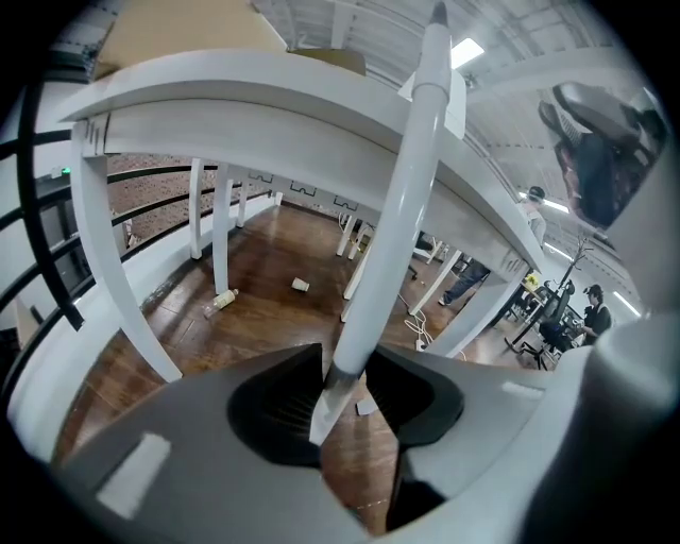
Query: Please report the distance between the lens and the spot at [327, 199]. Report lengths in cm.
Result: 45.7
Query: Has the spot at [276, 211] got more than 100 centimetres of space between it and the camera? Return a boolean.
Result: True
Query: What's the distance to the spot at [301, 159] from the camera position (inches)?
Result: 3.9
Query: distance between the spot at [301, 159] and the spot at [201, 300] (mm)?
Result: 963
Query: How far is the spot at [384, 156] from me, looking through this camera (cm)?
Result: 9.8
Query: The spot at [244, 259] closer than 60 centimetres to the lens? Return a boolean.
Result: False
